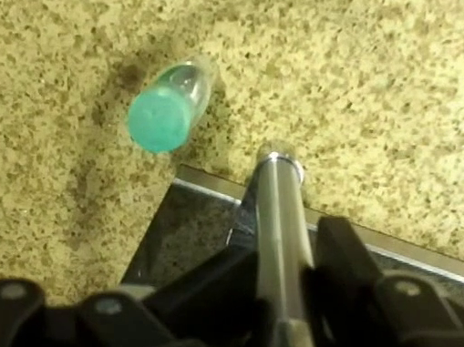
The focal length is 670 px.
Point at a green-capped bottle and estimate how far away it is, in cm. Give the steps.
Location: (159, 118)
Edges: (143, 90), (198, 122)
Size in pixels = √((198 − 143)² + (122 − 90)²) = 64 px
Real size ≈ 2.4 cm
Depth = focal length × real size / size in pixels = 670 × 2.4 / 64 = 25.1 cm
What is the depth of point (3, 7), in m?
0.355
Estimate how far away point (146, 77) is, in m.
0.354
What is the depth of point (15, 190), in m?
0.384
